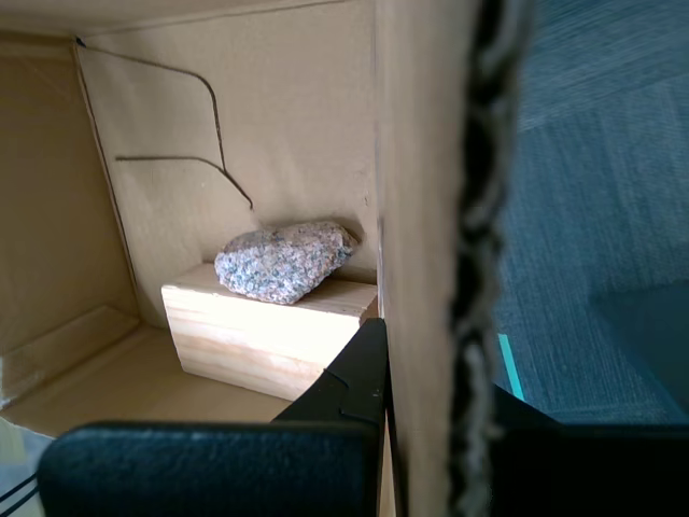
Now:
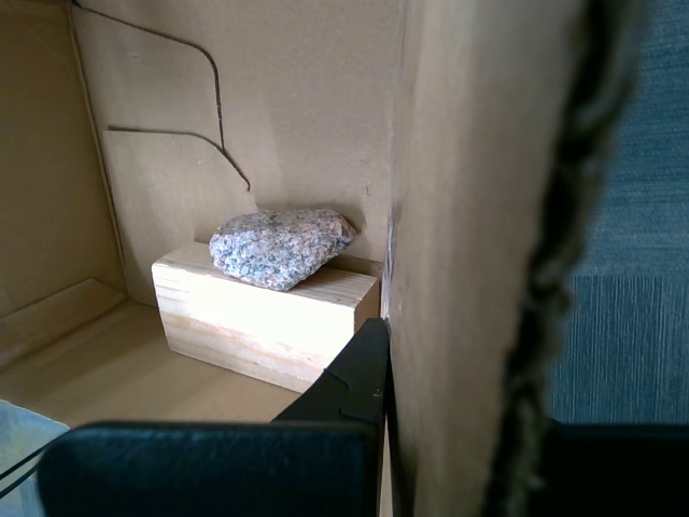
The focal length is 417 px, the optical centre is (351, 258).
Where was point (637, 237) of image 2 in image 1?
[563, 77]
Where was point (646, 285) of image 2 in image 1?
[585, 120]
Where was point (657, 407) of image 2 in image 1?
[634, 237]
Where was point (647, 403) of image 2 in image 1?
[624, 236]
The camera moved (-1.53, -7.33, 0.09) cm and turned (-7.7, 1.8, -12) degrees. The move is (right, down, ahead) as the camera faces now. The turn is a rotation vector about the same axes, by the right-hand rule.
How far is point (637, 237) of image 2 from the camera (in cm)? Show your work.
Match in image 1: (563, 77)
Lens distortion: small
Corrected for the turn = (563, 77) rotated by (7.7, -1.8, 12) degrees = (600, 61)
Shift in y = 61 − 237 = -176 px
Pixels from centre = 61 − 258 = -197 px
Depth = (focal length × move down − pixels from centre × move ahead) ÷ shift = (417 × (-7.33) − (-197) × 0.09) ÷ (-176) = (-3056.61 − (-17.73)) ÷ (-176) = -3038.88 ÷ (-176) = 17.3 cm
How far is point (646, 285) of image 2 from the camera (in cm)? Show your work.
Match in image 1: (585, 120)
Lens distortion: small
Corrected for the turn = (585, 120) rotated by (7.7, -1.8, 12) degrees = (609, 111)
Shift in y = 111 − 285 = -174 px
Pixels from centre = 111 − 258 = -147 px
Depth = (focal length × move down − pixels from centre × move ahead) ÷ shift = (417 × (-7.33) − (-147) × 0.09) ÷ (-174) = (-3056.61 − (-13.23)) ÷ (-174) = -3043.38 ÷ (-174) = 17.5 cm
